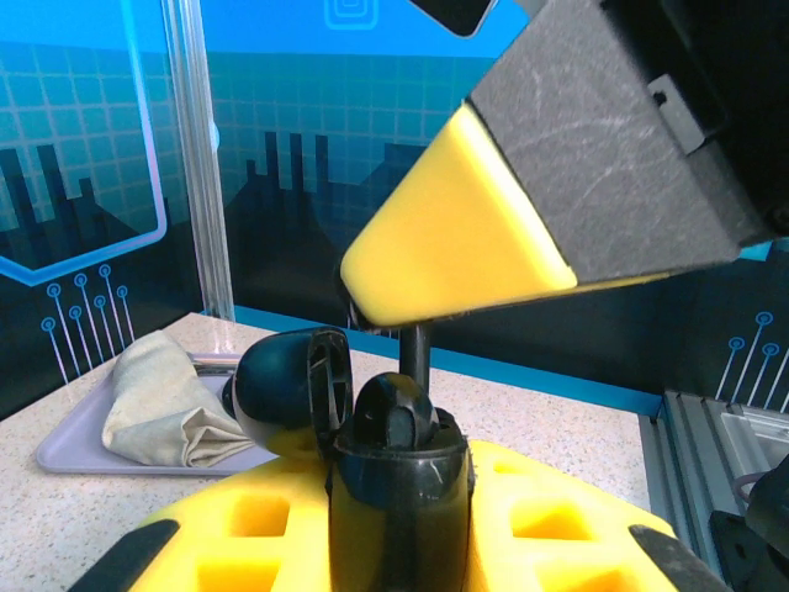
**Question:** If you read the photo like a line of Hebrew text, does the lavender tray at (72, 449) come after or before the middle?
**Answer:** after

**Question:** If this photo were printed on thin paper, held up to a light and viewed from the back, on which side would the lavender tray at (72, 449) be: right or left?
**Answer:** right

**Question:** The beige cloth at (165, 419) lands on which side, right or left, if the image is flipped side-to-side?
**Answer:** right

